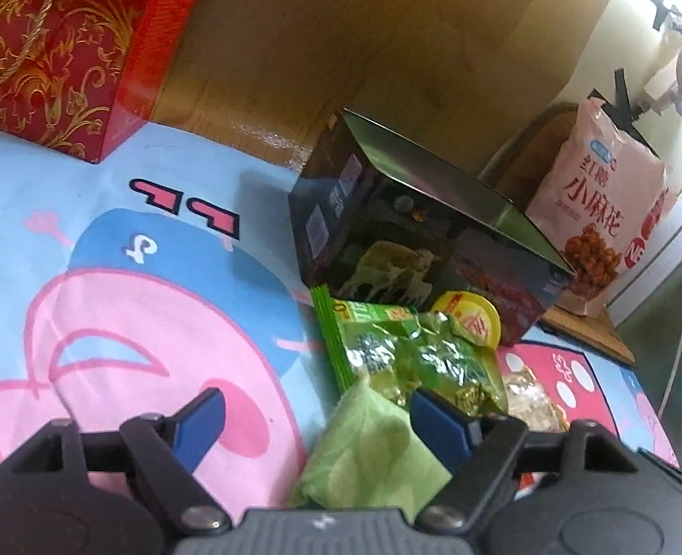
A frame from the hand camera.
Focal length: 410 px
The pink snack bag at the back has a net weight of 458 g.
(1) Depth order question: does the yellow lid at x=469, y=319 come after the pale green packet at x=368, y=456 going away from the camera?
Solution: yes
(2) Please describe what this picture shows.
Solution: A gripper reaches over a cartoon-print cloth holding a dark open box, a green packet, a pale green item and a red patterned bag or box, with a pink snack bag standing behind.
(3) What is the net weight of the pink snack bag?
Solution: 458 g
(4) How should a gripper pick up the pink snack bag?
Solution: Grip it gently by its top edge so the bag doesn't burst and the snacks inside aren't crushed.
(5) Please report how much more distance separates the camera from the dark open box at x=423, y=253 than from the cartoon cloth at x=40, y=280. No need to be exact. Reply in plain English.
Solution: Relative to the cartoon cloth at x=40, y=280, the dark open box at x=423, y=253 is further back by 92 mm.
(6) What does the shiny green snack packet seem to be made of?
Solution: It seems to be made of thin, shiny plastic film.
